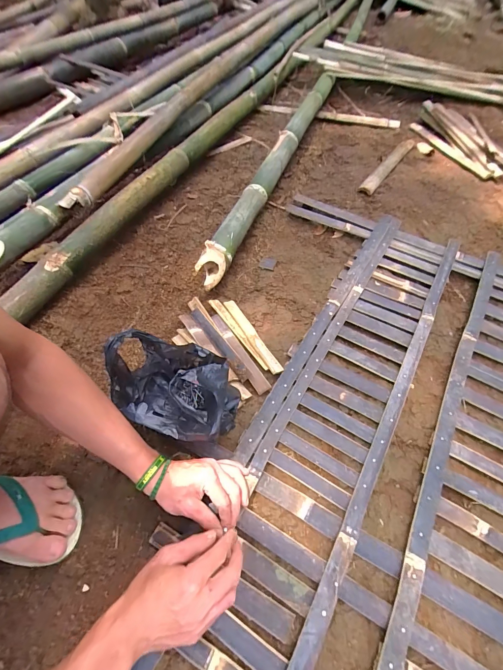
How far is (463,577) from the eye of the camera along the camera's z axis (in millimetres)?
439

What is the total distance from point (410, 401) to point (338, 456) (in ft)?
0.58

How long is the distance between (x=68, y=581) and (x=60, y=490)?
11.8 cm

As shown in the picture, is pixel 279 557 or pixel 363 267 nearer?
pixel 279 557

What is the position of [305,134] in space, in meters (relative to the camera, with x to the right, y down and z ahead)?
(0.202, -0.746, 1.156)

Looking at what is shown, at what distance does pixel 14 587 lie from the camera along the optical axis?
1.393 feet

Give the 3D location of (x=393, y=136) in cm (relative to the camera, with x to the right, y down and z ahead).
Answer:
(52.3, -73.1, 114.0)

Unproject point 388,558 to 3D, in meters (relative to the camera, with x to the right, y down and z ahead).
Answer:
(0.194, 0.316, 0.440)

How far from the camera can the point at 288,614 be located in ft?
1.33

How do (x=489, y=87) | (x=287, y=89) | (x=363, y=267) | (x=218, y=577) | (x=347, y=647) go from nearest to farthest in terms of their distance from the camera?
(x=218, y=577) → (x=347, y=647) → (x=363, y=267) → (x=489, y=87) → (x=287, y=89)

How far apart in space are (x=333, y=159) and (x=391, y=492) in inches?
41.12

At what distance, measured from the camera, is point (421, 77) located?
127.4cm

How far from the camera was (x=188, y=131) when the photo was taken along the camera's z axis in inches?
44.20

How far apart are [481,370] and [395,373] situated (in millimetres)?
176

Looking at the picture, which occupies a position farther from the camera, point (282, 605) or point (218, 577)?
point (282, 605)

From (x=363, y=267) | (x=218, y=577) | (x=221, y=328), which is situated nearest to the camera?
(x=218, y=577)

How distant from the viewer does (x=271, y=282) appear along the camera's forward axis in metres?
0.73

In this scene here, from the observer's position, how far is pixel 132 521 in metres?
0.47

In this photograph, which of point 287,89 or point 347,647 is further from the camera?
point 287,89

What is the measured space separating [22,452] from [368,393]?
61.0 cm

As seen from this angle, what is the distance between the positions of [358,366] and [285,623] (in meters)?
0.41

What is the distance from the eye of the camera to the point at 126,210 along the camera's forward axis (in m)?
0.79

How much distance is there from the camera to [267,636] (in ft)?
1.30
